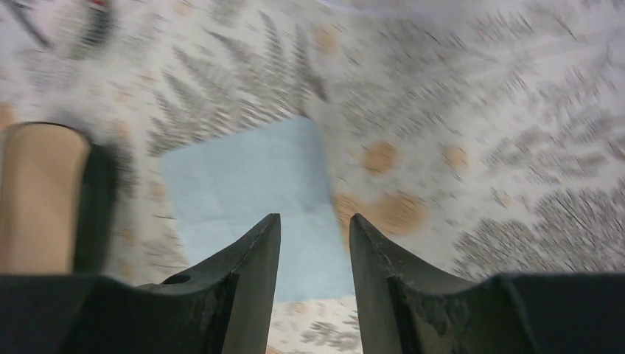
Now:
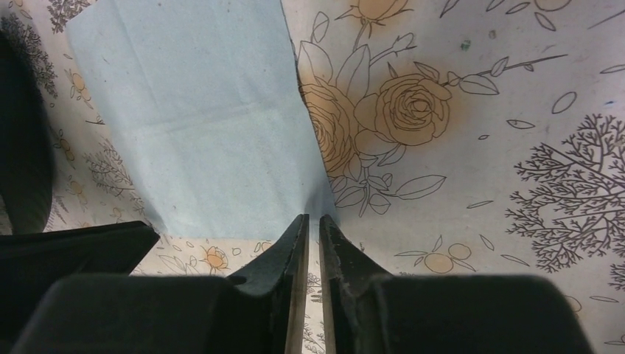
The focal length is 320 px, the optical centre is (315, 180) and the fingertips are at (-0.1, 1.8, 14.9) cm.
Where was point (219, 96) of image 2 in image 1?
[274, 203]
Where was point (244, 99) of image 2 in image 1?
[292, 205]
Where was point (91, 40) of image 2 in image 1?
[181, 164]
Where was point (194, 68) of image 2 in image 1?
[259, 186]
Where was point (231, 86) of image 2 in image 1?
[283, 198]
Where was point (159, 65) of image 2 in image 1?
[233, 183]
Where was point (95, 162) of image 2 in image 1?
[153, 247]
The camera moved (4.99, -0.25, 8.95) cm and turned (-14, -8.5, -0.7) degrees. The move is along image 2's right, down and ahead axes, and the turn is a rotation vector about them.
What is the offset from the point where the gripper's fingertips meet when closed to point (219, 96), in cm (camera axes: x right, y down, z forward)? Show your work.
Match in image 1: (274, 203)
Lens distortion: small
Corrected for the turn = (274, 203) rotated by (14, 8.5, 0.7) degrees = (322, 124)
Disparity in x = 322 − 219 = 103 px
Pixels from centre = 322 − 315 = 7 px
Depth = (focal length × move right − pixels from centre × move ahead) ÷ disparity = (320 × 4.99 − 7 × 8.95) ÷ 103 = (1596.8 − 62.65) ÷ 103 = 1534.15 ÷ 103 = 14.9 cm
Right of the camera = (x − centre x) × depth ÷ focal length = (219 − 315) × 14.9 ÷ 320 = -4.5 cm
Down from the camera = (y − centre y) × depth ÷ focal length = (96 − 180) × 14.9 ÷ 320 = -3.9 cm
From the fingertips = (right, down, depth) − fingertips = (-4.5, -3.9, 14.9) − (-0.1, 1.8, 14.9) = (-4.4, -5.7, 0.0) cm
Would the fingertips close on that exact spot? no
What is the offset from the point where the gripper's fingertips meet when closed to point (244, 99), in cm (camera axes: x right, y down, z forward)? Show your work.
Match in image 1: (292, 205)
Lens distortion: small
Corrected for the turn = (292, 205) rotated by (14, 8.5, 0.7) degrees = (340, 126)
Disparity in x = 340 − 244 = 96 px
Pixels from centre = 340 − 315 = 25 px
Depth = (focal length × move right − pixels from centre × move ahead) ÷ disparity = (320 × 4.99 − 25 × 8.95) ÷ 96 = (1596.8 − 223.75) ÷ 96 = 1373.05 ÷ 96 = 14.3 cm
Right of the camera = (x − centre x) × depth ÷ focal length = (244 − 315) × 14.3 ÷ 320 = -3.2 cm
Down from the camera = (y − centre y) × depth ÷ focal length = (99 − 180) × 14.3 ÷ 320 = -3.6 cm
From the fingertips = (right, down, depth) − fingertips = (-3.2, -3.6, 14.3) − (-0.1, 1.8, 14.9) = (-3.1, -5.4, -0.6) cm
Would the fingertips close on that exact spot? no
